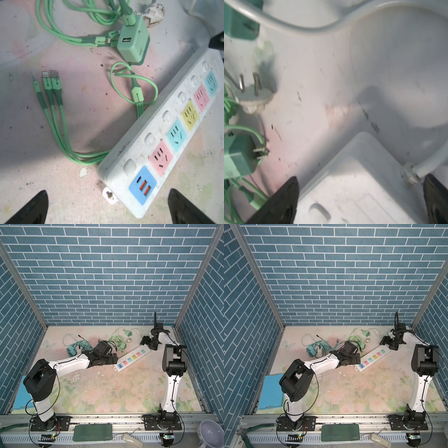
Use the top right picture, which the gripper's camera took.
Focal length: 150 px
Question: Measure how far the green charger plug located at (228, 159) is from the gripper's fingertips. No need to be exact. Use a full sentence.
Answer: Measured from the fingertips, the green charger plug located at (228, 159) is 16cm away.

